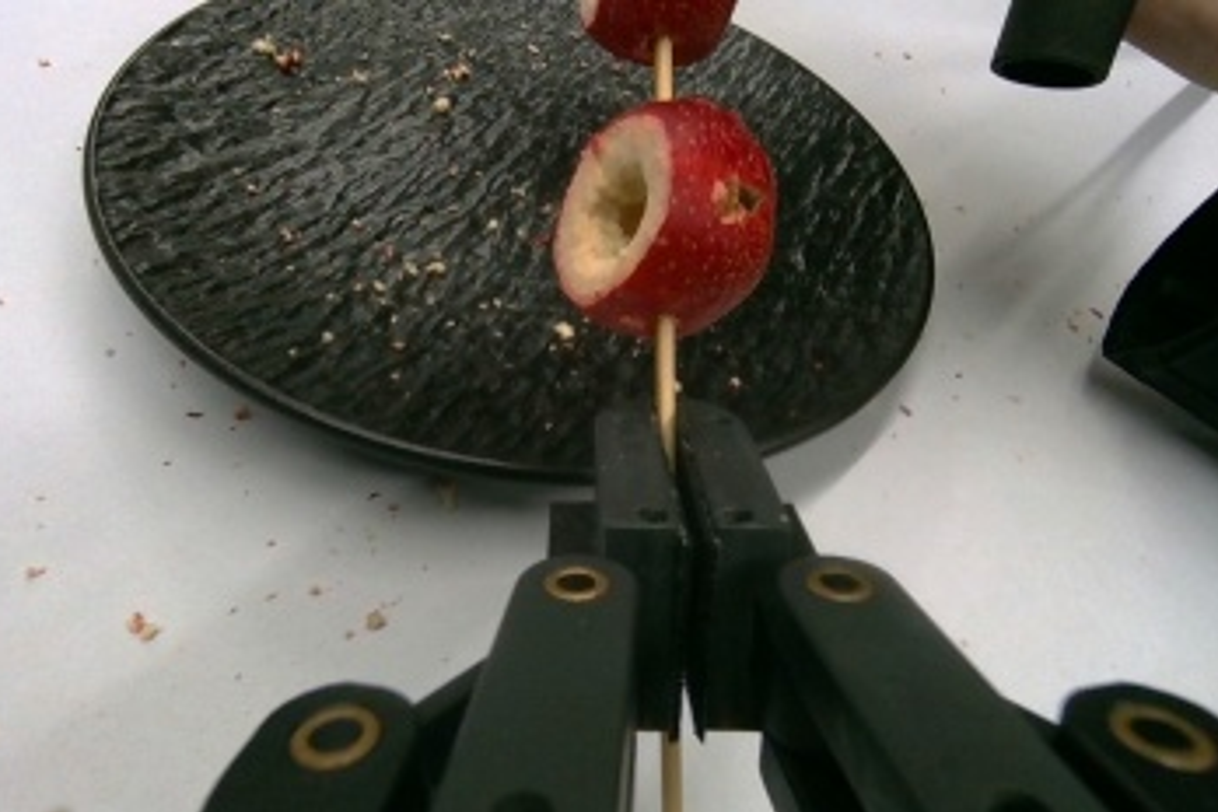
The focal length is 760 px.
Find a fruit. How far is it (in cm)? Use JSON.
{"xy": [663, 236], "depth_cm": 8.7}
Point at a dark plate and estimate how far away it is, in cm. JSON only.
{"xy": [323, 218], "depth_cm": 18.1}
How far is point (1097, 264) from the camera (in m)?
0.248
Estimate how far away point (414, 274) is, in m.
0.175
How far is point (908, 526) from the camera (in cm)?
16.9
